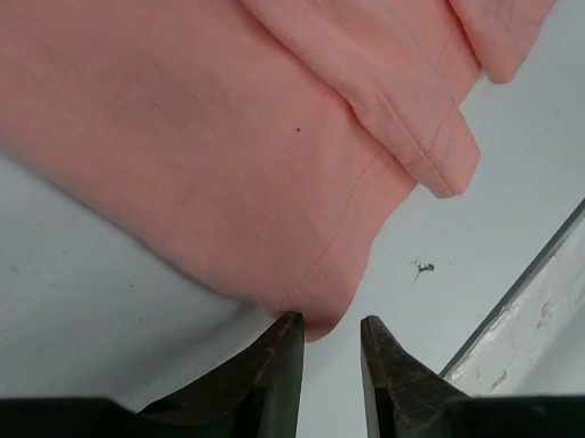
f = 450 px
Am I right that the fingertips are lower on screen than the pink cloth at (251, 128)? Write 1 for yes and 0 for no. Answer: 1
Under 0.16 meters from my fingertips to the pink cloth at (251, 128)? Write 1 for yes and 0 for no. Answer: 1
